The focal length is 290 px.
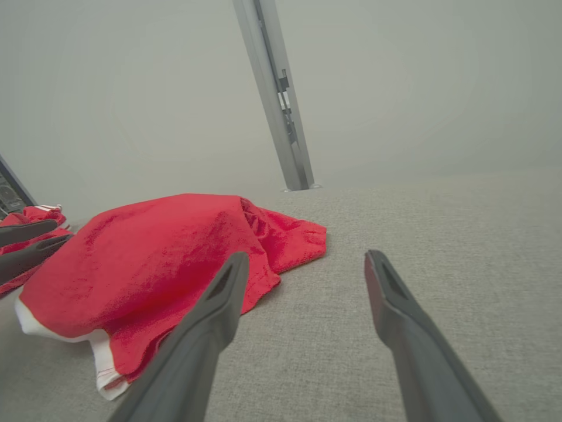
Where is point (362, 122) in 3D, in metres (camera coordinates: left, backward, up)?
(-0.174, -0.616, 0.187)

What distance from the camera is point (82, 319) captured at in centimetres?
20.9

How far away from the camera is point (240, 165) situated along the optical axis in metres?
0.752

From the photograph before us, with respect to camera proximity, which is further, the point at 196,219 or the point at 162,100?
the point at 162,100

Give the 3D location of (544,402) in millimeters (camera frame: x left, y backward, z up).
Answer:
(-126, -118, -92)

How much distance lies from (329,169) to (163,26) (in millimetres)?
459

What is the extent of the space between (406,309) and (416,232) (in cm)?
20.0

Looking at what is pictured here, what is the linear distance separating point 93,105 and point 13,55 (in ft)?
0.776

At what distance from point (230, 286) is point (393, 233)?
0.211 m

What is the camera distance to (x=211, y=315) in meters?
0.078

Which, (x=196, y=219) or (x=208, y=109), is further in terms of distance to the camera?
(x=208, y=109)

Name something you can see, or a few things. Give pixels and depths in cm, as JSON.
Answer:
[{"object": "garment", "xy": [162, 258], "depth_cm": 22.5}]

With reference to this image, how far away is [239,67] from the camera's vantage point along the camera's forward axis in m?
0.637

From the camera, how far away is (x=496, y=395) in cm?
12.6

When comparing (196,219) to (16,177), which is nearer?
(196,219)

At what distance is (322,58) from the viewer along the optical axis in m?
0.585

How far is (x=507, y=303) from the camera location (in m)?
0.168

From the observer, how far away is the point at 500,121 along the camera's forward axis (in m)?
0.524
